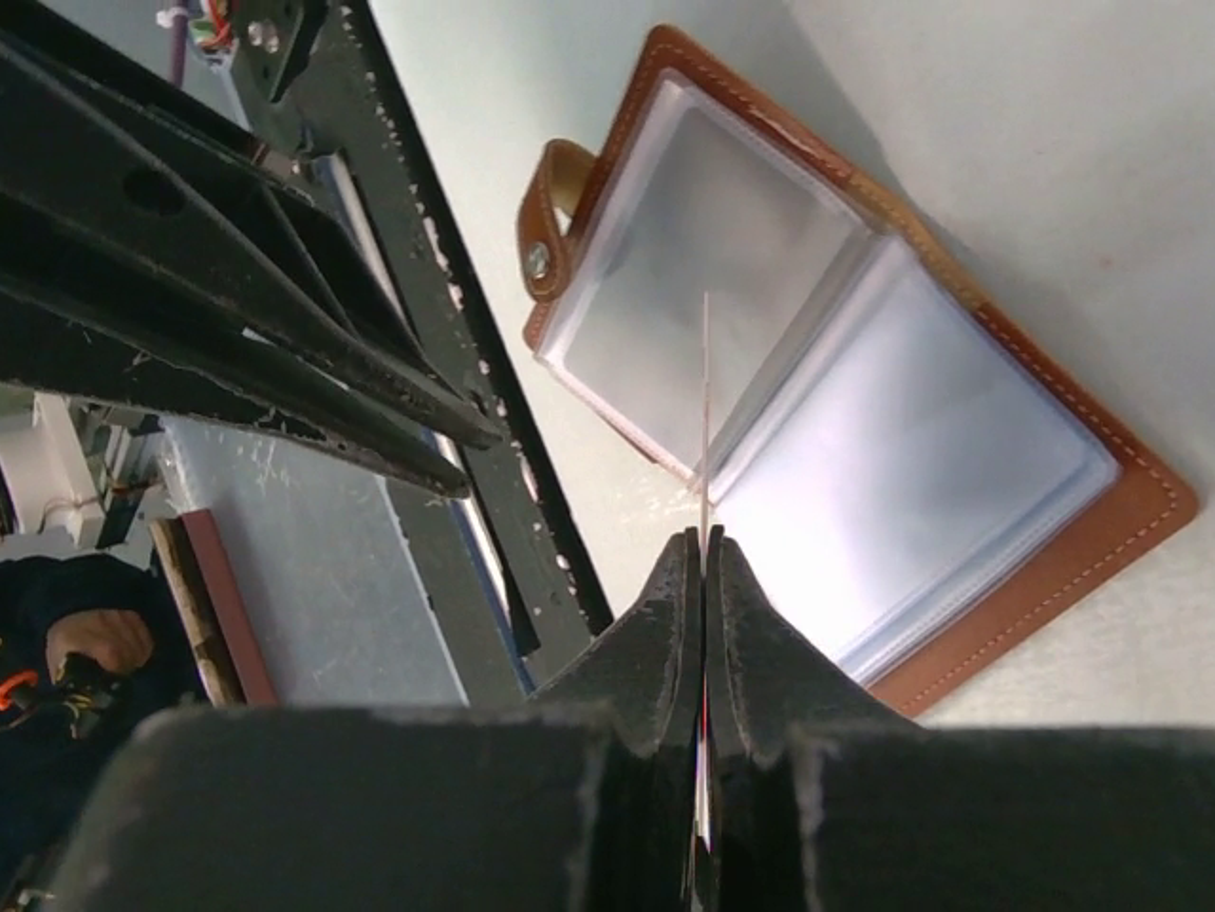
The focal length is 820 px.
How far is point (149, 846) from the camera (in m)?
0.029
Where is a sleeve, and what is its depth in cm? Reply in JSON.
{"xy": [27, 593], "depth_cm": 86.0}
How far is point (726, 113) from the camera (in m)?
0.184
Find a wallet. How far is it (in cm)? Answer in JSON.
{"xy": [764, 322], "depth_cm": 20.2}
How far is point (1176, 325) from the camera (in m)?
0.150
